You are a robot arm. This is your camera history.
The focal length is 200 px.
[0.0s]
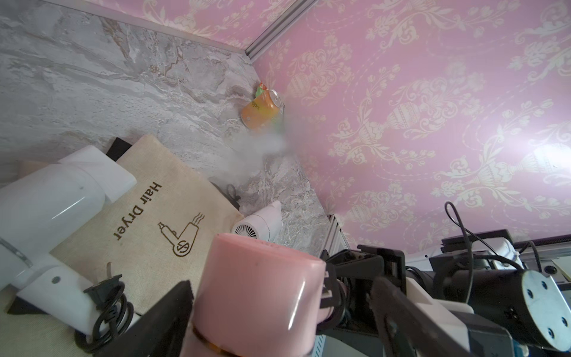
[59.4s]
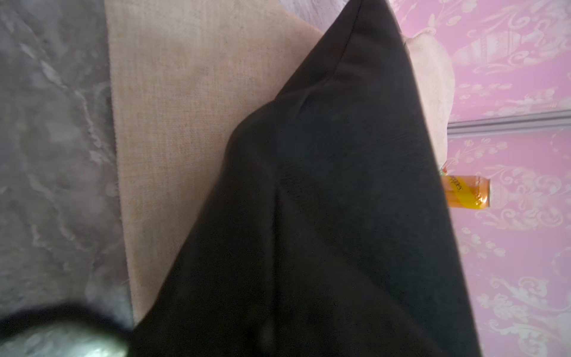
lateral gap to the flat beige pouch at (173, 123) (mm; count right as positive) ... -60
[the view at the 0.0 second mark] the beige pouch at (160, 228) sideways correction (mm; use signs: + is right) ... -188
